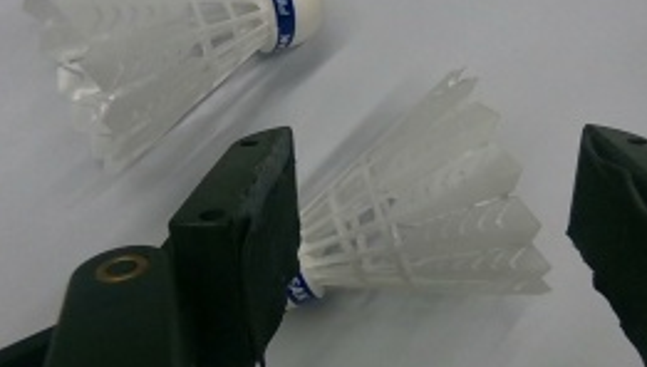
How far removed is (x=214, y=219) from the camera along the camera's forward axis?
0.265ft

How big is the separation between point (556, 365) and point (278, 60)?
133mm

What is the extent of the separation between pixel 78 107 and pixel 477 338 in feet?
0.462

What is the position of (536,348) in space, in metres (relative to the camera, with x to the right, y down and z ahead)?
(0.066, 0.051, 0.159)

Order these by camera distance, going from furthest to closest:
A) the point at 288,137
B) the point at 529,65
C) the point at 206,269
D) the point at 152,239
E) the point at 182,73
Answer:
the point at 529,65, the point at 152,239, the point at 182,73, the point at 288,137, the point at 206,269

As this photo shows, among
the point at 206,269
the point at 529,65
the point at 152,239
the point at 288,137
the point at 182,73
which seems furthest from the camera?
the point at 529,65

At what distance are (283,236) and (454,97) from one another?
0.055 meters

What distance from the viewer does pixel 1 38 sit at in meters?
0.183

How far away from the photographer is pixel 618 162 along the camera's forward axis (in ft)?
0.285

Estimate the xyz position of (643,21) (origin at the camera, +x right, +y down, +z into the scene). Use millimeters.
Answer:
(125, -64, 196)

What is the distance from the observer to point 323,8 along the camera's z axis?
0.174 meters

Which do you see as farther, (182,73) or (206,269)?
(182,73)

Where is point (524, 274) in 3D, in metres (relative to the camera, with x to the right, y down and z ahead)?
(0.048, 0.022, 0.122)

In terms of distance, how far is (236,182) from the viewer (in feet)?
0.291

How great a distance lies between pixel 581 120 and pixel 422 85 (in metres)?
0.059

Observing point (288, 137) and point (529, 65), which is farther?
point (529, 65)

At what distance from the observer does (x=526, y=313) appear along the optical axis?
16.2 centimetres

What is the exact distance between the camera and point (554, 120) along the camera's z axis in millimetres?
182

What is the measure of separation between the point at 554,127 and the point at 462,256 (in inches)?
3.32

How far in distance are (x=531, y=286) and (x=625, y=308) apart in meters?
0.044

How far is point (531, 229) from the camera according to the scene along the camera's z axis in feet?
0.383

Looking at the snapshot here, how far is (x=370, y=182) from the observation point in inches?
5.15

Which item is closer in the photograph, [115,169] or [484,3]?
[115,169]
